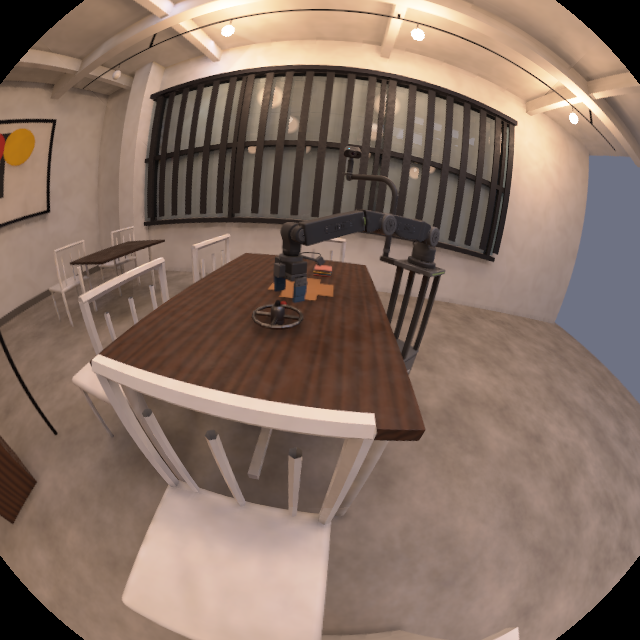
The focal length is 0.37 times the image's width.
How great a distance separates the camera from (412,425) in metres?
0.42

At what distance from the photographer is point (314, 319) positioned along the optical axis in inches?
31.04

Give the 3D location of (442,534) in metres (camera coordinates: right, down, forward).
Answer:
(0.550, 0.963, 0.663)

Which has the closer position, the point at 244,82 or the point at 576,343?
the point at 244,82

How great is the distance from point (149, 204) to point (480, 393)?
4.85 meters

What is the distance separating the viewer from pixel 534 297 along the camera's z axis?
3.15 m

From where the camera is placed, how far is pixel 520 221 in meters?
2.63

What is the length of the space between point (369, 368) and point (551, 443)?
72.25 inches

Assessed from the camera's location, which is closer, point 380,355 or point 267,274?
point 380,355

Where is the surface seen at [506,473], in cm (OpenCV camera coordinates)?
(109.8, 90.4, 89.6)

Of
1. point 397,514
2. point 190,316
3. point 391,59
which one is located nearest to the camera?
point 190,316

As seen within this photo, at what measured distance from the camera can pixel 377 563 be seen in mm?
579

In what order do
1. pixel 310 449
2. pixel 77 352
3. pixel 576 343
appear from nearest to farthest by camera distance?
pixel 310 449, pixel 77 352, pixel 576 343

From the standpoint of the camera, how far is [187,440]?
3.353 feet

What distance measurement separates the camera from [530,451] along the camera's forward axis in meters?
0.99

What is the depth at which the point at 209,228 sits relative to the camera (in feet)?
10.34

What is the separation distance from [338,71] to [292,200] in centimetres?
199.4

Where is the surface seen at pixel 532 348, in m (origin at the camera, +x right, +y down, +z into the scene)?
(2.834, 0.380, 2.291)

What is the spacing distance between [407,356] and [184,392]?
3.541 ft

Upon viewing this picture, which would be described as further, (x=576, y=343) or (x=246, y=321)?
(x=576, y=343)

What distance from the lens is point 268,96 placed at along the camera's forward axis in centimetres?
210.6

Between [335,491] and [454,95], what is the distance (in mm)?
4011

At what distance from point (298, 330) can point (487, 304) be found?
388.8 centimetres
